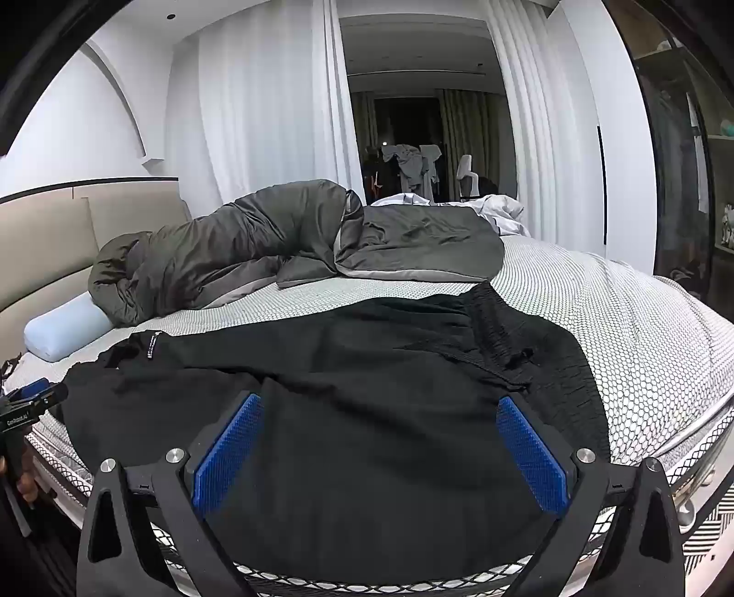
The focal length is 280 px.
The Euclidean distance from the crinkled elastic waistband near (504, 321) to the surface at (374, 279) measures 0.497 meters.
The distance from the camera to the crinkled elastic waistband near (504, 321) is 0.345 meters.
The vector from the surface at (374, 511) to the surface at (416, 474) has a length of 0.042 meters.
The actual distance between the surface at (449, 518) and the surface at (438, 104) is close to 5.327 meters.
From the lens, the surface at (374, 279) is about 0.797 meters away.
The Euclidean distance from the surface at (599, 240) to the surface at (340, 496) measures 2.284 meters.
